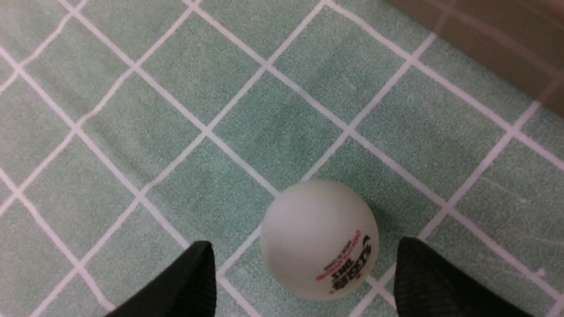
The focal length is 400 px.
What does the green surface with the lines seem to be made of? It seems to be made of woven fabric.
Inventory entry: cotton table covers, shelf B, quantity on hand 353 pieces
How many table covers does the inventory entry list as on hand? 353 pieces
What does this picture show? A small, round, pale object with a dark reddish patch rests on a green surface with white crossing lines, between two dark gripper fingers.
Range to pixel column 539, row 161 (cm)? 15.4 cm.
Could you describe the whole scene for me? A pale, rounded object with a reddish mark near its lower edge sits on a muted green surface patterned with white crossing lines. Two dark gripper fingertips reach in from the bottom edge, one on each side of it. A plain brown area fills the upper right corner.
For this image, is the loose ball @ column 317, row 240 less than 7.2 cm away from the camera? No.
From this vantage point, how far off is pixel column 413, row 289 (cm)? 10.2 cm.
